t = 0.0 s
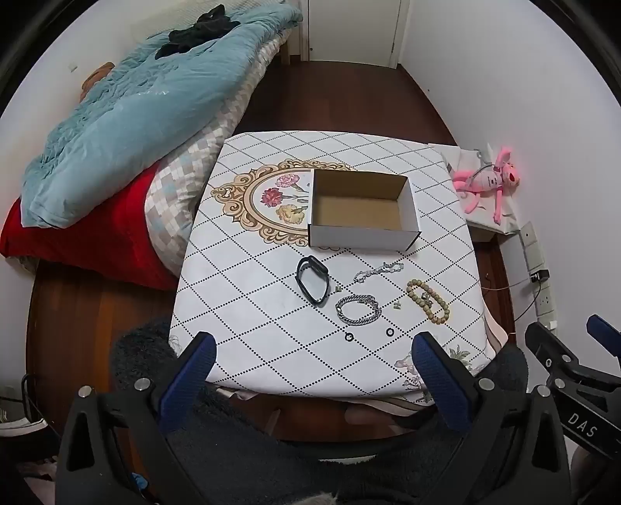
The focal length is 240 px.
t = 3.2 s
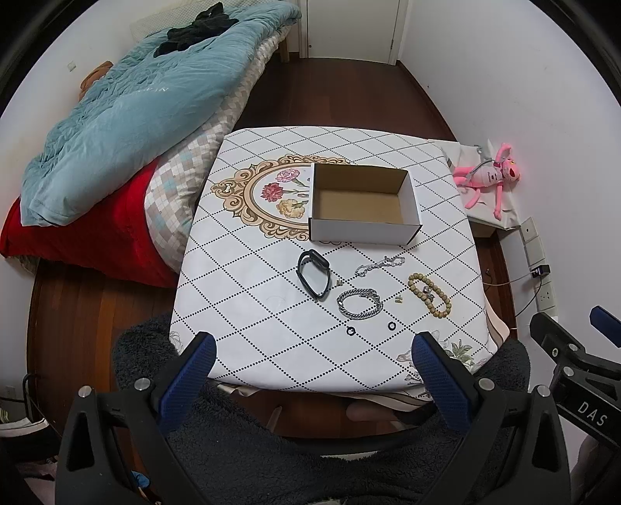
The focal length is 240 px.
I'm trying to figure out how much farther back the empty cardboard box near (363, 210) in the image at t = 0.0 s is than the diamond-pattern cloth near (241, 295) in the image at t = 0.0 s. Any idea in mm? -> 63
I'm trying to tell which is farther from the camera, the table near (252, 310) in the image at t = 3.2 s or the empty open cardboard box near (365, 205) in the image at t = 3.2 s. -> empty open cardboard box
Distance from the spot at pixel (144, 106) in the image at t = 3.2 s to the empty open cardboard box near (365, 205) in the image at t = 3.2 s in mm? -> 561
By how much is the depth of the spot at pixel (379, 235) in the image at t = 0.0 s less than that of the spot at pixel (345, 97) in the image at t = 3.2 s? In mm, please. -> 961
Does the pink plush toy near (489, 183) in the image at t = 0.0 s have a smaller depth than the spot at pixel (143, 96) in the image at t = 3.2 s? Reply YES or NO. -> NO
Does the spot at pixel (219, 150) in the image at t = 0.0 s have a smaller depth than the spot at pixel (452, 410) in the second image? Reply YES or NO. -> NO
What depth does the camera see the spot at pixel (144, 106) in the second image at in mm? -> 359
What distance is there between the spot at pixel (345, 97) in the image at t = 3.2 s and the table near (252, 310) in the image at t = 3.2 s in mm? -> 1570
